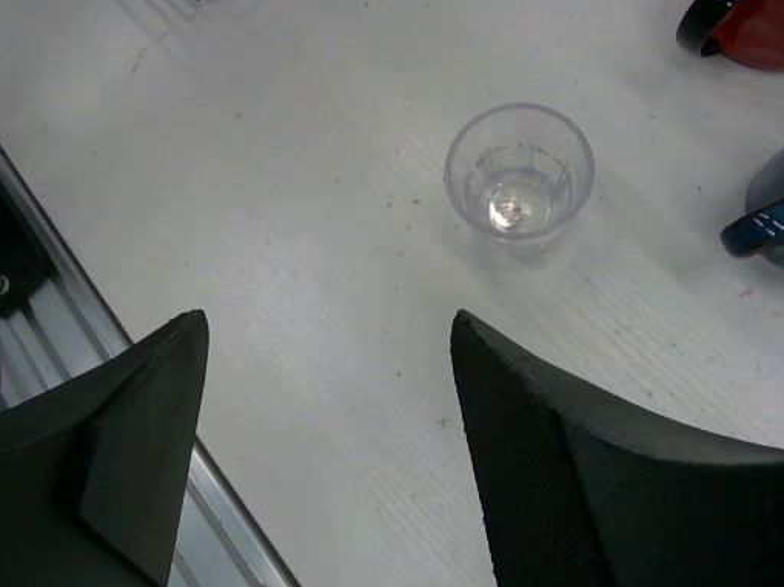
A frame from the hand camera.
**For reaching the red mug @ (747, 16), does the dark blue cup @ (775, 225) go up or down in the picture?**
Up

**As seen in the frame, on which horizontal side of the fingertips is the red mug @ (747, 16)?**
Right

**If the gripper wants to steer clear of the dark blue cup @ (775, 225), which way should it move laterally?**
Left

